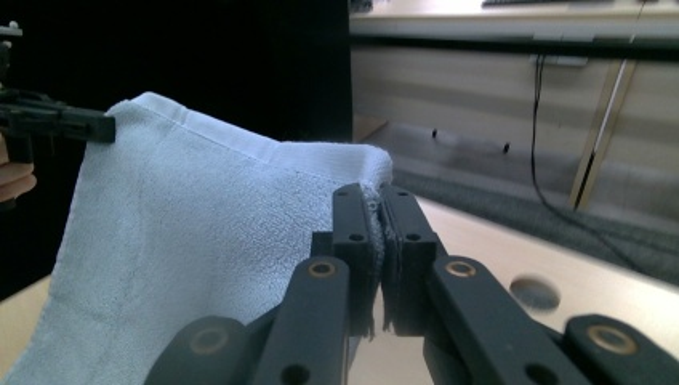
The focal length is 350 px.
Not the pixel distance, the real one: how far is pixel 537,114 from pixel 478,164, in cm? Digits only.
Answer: 49.7
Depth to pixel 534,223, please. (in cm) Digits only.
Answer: 139.2
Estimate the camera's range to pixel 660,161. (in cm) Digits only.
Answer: 117.3
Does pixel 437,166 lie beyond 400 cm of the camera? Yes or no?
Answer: no
